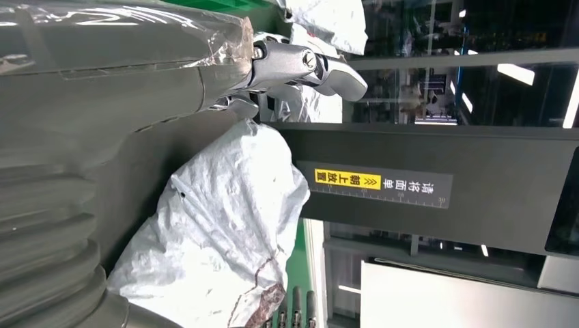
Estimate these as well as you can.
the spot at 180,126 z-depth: 0.31 meters
